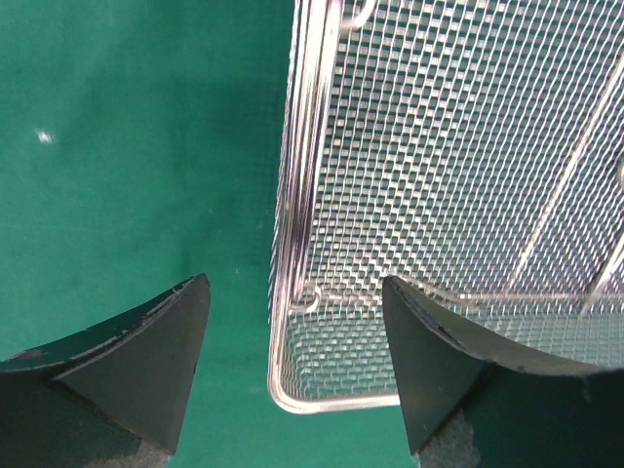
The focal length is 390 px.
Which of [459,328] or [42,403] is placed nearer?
[42,403]

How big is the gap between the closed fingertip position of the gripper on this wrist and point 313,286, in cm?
9.5

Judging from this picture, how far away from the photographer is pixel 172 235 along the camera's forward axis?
20.9 cm

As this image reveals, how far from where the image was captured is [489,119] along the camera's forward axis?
0.672 feet

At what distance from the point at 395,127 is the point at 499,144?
0.066 m

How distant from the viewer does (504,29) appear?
180mm

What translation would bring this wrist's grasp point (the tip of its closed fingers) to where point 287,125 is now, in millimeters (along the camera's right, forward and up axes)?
(-6, 35, 72)

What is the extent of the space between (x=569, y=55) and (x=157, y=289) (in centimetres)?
25.6

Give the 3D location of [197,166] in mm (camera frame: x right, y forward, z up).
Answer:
(-56, 191, 36)

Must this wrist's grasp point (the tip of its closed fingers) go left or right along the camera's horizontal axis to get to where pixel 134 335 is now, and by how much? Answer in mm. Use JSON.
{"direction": "left", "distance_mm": 35}

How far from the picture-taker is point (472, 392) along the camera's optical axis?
67 mm

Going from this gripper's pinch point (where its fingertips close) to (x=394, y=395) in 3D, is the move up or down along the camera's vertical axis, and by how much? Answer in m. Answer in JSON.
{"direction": "down", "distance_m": 0.066}

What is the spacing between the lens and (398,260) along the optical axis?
0.244 meters

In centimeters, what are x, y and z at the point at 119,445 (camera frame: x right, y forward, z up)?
(-4.0, 7.9, -4.3)

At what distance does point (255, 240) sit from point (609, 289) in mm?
276

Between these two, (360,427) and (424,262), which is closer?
(424,262)

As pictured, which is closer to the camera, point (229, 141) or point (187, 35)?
point (187, 35)

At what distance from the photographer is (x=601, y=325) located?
316 mm

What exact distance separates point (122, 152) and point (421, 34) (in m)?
0.151

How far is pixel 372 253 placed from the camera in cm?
23.8

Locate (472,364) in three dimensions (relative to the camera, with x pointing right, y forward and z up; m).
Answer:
(0.029, 0.068, -0.022)

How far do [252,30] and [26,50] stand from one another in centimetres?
9.2

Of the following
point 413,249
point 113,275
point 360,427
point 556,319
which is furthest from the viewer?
point 360,427

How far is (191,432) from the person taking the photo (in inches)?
11.89

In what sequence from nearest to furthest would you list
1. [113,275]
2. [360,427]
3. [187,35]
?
[187,35] < [113,275] < [360,427]

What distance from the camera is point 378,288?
0.254m

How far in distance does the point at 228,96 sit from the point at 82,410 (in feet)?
0.478
